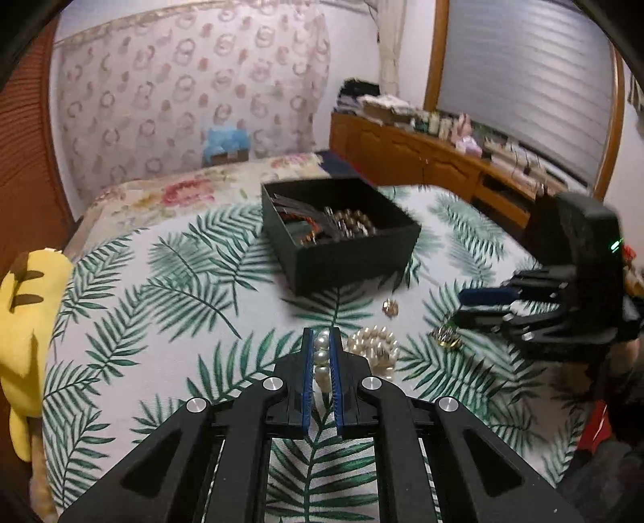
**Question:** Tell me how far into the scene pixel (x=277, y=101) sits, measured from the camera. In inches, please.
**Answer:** 66.0 inches

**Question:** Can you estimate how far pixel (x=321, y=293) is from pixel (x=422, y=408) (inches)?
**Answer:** 6.4 inches

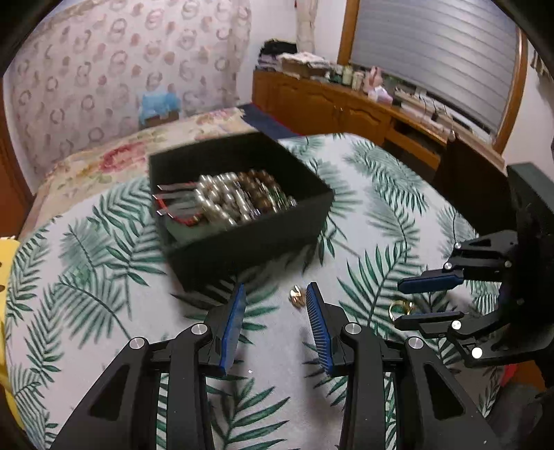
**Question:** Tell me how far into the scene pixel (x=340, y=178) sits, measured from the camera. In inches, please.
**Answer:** 10.8 inches

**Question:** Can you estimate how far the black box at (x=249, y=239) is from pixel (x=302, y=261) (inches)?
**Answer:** 2.4 inches

